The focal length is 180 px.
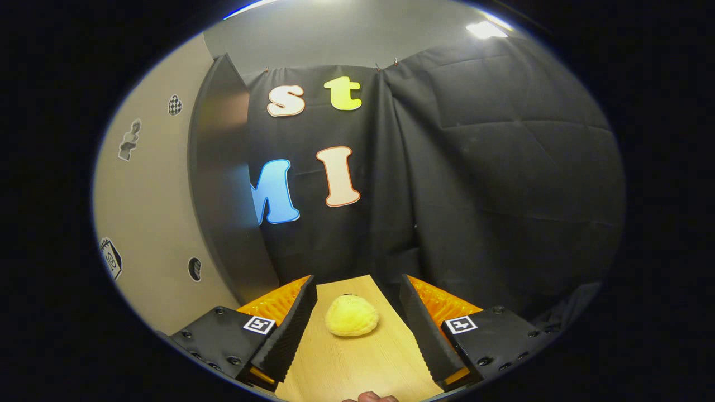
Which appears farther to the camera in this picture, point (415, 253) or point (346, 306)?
point (415, 253)

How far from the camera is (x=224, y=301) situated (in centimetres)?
22.2

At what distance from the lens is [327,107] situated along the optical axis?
0.792m

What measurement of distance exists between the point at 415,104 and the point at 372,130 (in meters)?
0.271

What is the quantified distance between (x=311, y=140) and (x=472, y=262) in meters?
0.942

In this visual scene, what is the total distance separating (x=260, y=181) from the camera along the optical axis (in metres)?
0.682

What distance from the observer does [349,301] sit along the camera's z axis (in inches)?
19.51

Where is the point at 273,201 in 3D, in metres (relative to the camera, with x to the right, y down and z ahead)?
(-0.366, -0.019, 0.709)

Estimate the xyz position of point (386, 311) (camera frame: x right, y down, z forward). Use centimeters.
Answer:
(9.9, 42.9, 53.4)

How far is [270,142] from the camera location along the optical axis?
700mm

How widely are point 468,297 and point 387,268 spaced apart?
1.491 ft

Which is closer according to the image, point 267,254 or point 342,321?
point 342,321

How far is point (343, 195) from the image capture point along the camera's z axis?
32.61 inches

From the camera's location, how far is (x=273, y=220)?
28.18 inches

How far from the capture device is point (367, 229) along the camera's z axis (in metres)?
0.882

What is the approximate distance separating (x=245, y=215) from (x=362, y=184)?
1.833 feet

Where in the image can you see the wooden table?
(357, 368)
